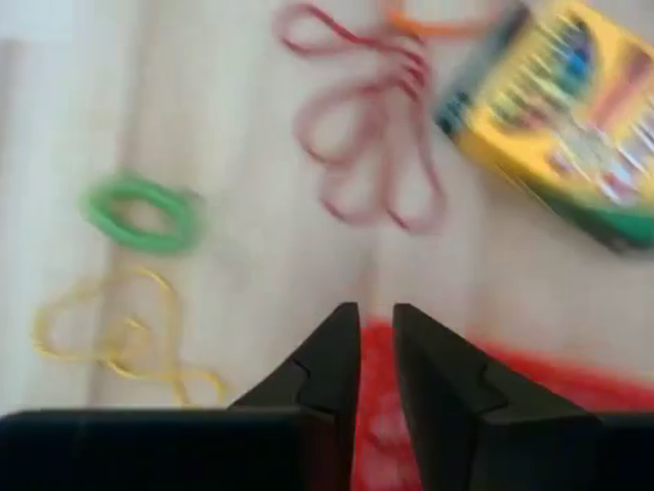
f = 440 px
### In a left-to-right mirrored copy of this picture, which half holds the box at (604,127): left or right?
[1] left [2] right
1

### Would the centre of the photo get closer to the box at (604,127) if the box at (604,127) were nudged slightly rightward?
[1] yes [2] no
2

